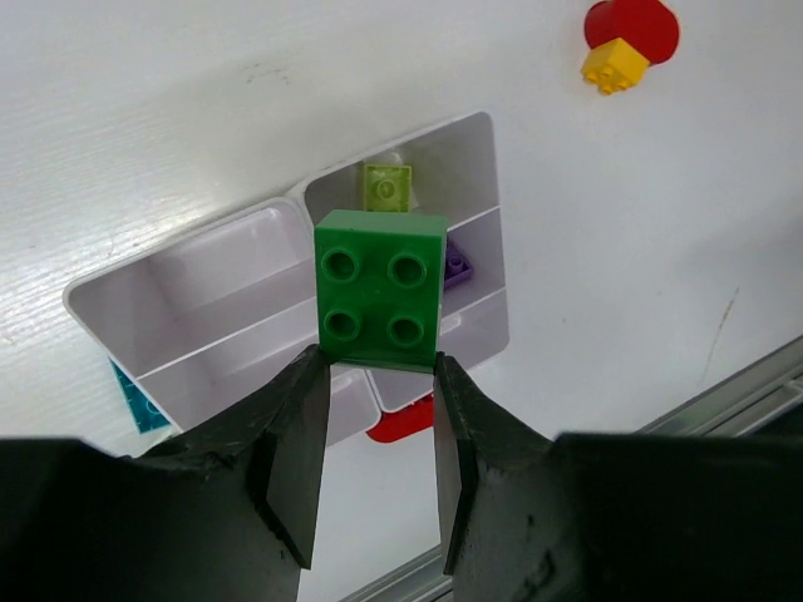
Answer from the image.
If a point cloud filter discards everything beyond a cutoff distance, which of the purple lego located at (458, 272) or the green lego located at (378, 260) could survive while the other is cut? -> the green lego
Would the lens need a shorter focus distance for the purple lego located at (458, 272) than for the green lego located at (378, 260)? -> no
